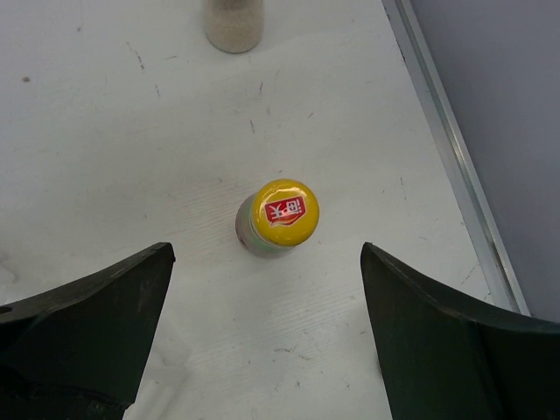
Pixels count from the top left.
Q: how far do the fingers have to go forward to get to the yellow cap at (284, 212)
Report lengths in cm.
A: 2.1 cm.
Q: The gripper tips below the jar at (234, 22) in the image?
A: Yes.
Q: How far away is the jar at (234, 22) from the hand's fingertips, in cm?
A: 26.1 cm.
